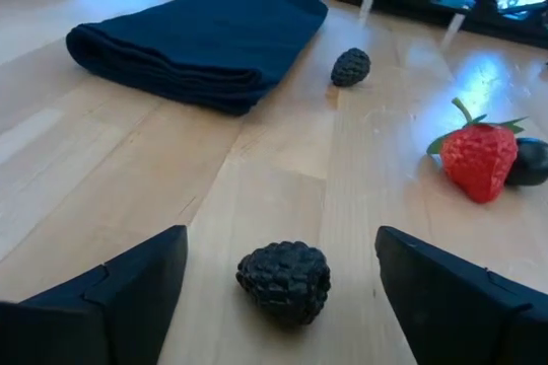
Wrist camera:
Robot, how far are your fingertips from the strawberry at (477, 157)?
=> The gap from the gripper tips to the strawberry at (477, 157) is around 4.2 inches.
In gripper-forward terms, how far away is the dark round berry at (533, 161) from the tips?
=> Looking down the gripper's axis, the fingertips are behind the dark round berry at (533, 161) by 2.2 inches.
camera image wise should i go up or down to be aiming at the folded navy cloth at (195, 46)
=> As shown by the wrist cam, the gripper reaches the folded navy cloth at (195, 46) in aim by moving up.
Ignoring left-right and up-down, how far ahead of the fingers along the gripper's axis is the folded navy cloth at (195, 46)?
=> Moving straight along its axis, the tool tip reaches the level of the folded navy cloth at (195, 46) after 4.3 inches.
What's the left-right and up-down distance between where the gripper is pointing and the dark round berry at (533, 161)?
=> In the plane perpendicular to the gripper's axis, the tool must move to align with the dark round berry at (533, 161) by 5.0 inches to the right and 0.5 inches up.
gripper has to go left to reach the folded navy cloth at (195, 46)?
=> Yes
